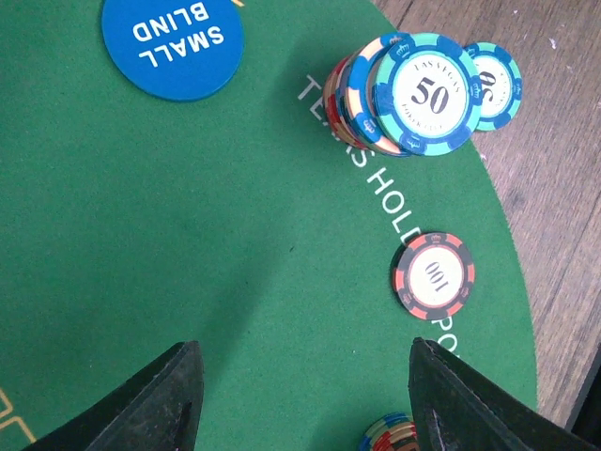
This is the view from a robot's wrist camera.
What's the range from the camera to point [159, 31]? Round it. Point [159, 31] sits 0.13 m from the camera.
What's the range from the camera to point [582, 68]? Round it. Point [582, 68] sits 0.18 m from the camera.
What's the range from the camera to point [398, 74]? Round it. Point [398, 74] sits 0.12 m from the camera.
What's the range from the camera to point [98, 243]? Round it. Point [98, 243] sits 0.13 m from the camera.
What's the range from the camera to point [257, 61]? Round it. Point [257, 61] sits 0.14 m from the camera.
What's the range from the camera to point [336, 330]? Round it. Point [336, 330] sits 0.16 m from the camera.
